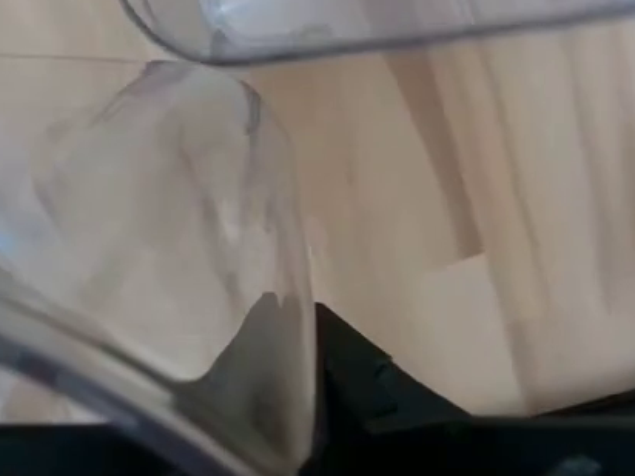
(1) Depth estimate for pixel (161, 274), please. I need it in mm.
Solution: Around 293 millimetres
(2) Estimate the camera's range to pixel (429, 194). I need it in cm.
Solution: Around 29.7 centimetres
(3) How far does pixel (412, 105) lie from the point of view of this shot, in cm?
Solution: Around 28.1 centimetres
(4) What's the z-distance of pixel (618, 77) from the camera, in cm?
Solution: Around 28.2 centimetres
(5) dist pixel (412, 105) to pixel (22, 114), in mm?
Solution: Around 220 millimetres
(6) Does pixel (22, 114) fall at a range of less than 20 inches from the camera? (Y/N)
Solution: Y
